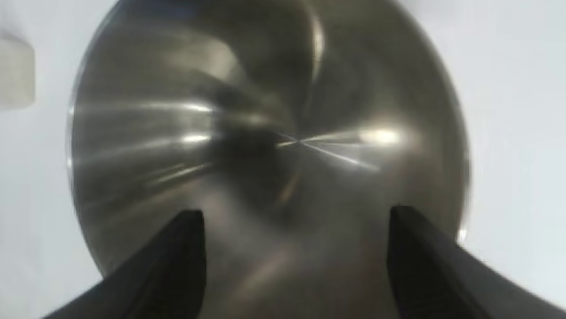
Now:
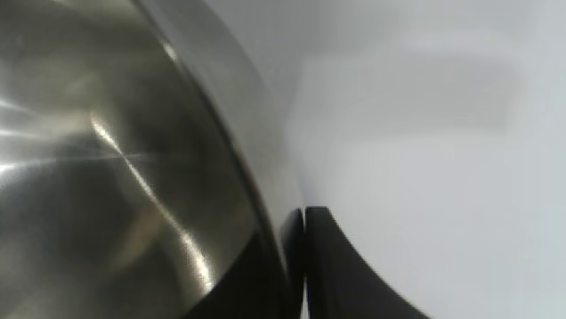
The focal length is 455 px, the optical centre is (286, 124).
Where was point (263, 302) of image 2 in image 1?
on the gripper
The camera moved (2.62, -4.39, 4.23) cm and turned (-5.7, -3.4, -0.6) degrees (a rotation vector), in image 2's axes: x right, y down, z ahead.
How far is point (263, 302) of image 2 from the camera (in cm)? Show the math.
Same point in image 1: it moves with the camera, so can't triangulate
Depth by eye ≈ 7.5 cm
